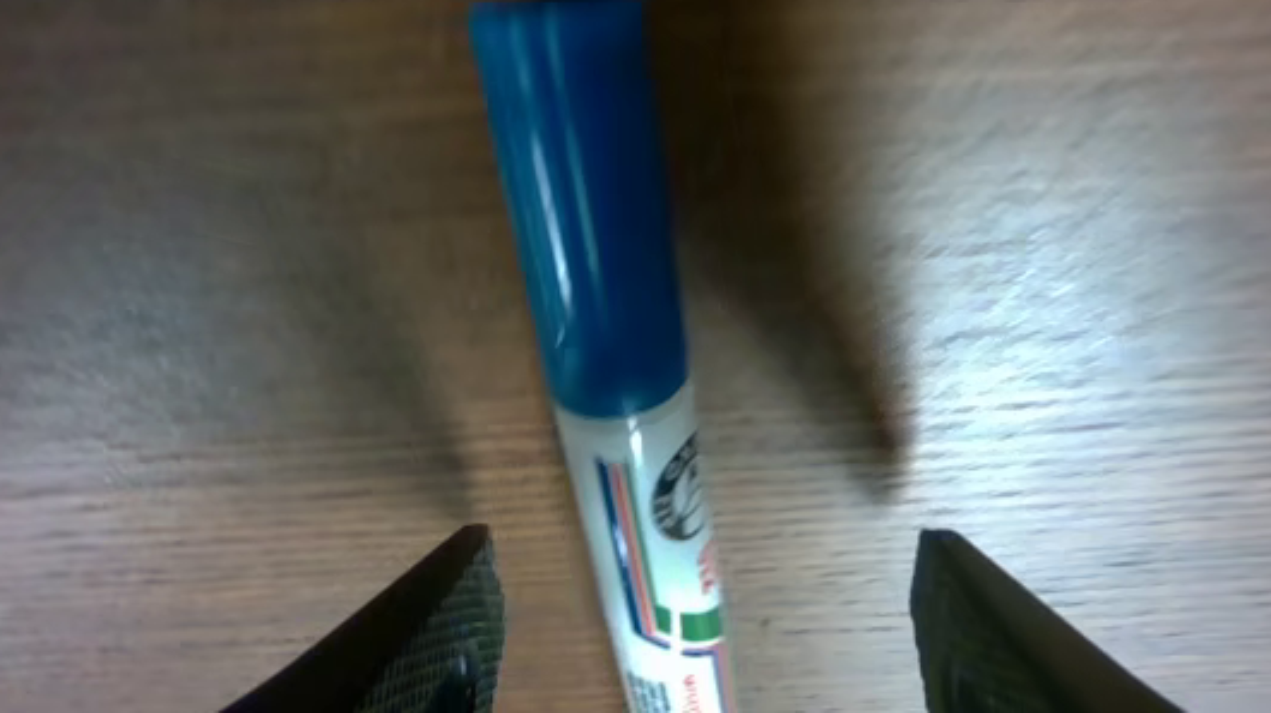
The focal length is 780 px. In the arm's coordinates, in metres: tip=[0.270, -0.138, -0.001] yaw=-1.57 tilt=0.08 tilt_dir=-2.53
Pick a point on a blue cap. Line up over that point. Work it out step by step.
Blue cap: at (561, 54)
Going straight down, the gripper lands at: (709, 563)
Offset right in the image ≈ -0.012 m
Offset up in the image ≈ 0.062 m
Image right, in the arm's axes = (cos(yaw), sin(yaw)) = (cos(-1.57), sin(-1.57)) = (0.001, -1.000)
Image up, in the arm's axes = (-sin(yaw), cos(yaw)) = (1.000, 0.001)
Move = offset right * image right + offset up * image up = -0.012 * (0.001, -1.000) + 0.062 * (1.000, 0.001) = (0.062, 0.012) m
Target = tip + move = (0.270, -0.138) + (0.062, 0.012) = (0.332, -0.126) m
Length of the move = sqrt(0.062^2 + 0.012^2) = 0.063 m
Lined up before the move (within 0.02 m)? 0.063 >= 0.02, so no
